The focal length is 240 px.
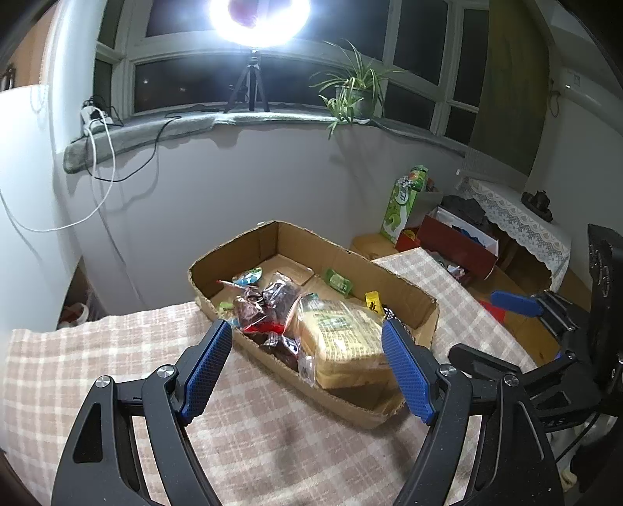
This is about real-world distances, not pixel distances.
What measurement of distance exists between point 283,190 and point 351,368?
591 mm

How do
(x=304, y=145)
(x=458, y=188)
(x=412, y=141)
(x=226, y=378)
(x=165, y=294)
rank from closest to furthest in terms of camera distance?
1. (x=226, y=378)
2. (x=304, y=145)
3. (x=165, y=294)
4. (x=412, y=141)
5. (x=458, y=188)

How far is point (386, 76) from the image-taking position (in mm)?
1212

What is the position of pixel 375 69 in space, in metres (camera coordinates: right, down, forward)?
(0.449, -1.248, 1.161)

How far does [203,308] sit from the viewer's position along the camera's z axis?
0.249 metres

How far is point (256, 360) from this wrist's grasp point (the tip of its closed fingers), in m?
0.139

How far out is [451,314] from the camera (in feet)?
1.035

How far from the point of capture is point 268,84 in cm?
104.2

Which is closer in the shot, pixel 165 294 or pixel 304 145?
pixel 304 145

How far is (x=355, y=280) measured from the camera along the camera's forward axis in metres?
0.314

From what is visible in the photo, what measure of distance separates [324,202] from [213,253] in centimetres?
54.6

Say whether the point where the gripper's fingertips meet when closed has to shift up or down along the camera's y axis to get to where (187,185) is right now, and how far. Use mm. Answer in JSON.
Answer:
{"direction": "up", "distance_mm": 222}

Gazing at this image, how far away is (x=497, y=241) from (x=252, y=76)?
3.221 feet

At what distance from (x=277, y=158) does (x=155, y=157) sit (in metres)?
0.323

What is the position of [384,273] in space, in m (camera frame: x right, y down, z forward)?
(0.096, 0.018, 0.285)

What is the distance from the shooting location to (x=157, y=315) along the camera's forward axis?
0.257 metres

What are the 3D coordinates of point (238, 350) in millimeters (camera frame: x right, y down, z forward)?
(-75, 101, 242)

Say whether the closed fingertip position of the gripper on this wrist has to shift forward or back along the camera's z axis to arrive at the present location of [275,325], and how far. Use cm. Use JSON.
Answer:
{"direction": "forward", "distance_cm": 11.0}

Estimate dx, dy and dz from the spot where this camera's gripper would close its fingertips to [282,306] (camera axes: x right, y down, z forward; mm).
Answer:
(-27, 18, 132)

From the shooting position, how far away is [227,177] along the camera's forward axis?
576mm

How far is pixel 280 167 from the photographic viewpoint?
62.5 centimetres

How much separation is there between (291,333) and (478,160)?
1.213 m

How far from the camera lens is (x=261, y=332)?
0.227 m

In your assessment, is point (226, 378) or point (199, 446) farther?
point (226, 378)

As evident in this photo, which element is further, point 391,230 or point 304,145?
point 391,230

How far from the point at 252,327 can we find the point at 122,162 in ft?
1.754

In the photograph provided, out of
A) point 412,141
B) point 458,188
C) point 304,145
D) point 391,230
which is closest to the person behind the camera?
point 304,145
